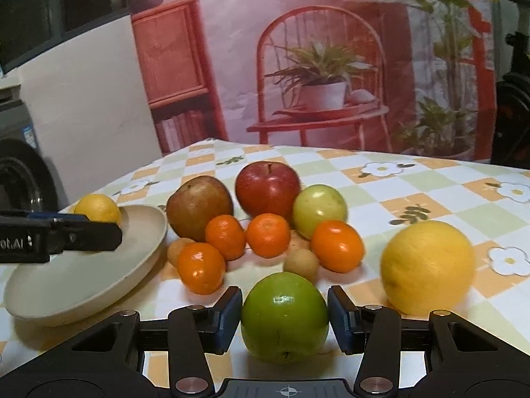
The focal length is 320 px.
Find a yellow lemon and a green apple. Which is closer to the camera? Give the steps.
Yellow lemon: pixel (428, 260), depth ≈ 15.9 cm
Green apple: pixel (283, 315), depth ≈ 13.3 cm
Depths: 13.3 < 15.9
Closer to the camera: green apple
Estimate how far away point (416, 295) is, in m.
0.161
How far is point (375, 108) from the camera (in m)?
1.000
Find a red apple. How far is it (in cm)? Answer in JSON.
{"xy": [267, 186], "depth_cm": 28.7}
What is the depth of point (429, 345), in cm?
8.5
